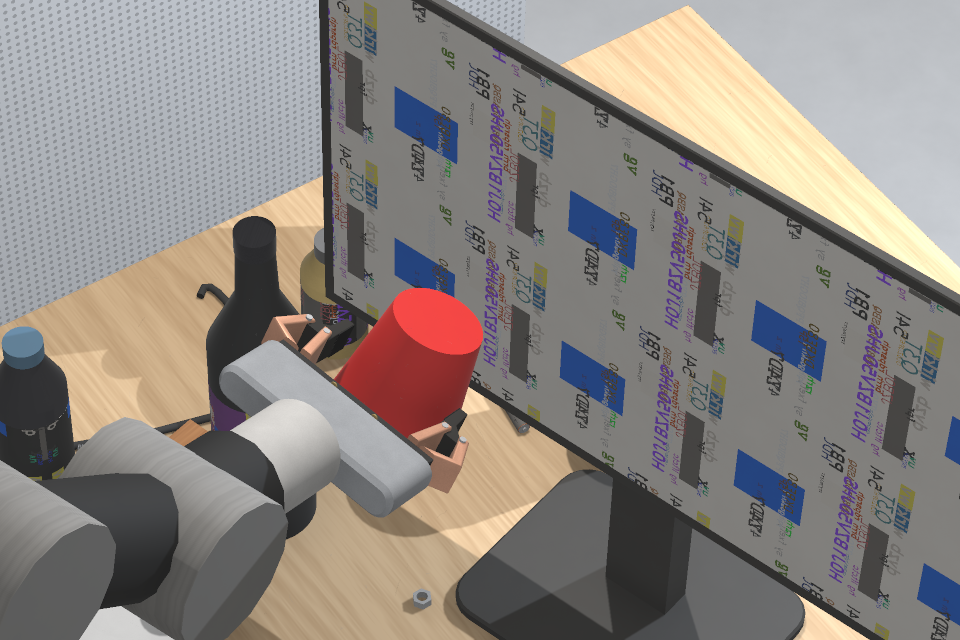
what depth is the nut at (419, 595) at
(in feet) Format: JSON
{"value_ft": 8.2}
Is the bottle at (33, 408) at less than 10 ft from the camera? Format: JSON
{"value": true}
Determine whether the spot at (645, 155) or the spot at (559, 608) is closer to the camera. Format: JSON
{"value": "spot at (645, 155)"}
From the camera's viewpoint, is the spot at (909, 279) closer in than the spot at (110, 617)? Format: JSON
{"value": true}
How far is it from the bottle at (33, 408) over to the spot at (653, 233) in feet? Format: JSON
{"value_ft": 1.7}
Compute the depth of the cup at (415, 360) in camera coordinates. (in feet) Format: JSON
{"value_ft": 7.1}
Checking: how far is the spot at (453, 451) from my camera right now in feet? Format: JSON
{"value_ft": 7.1}
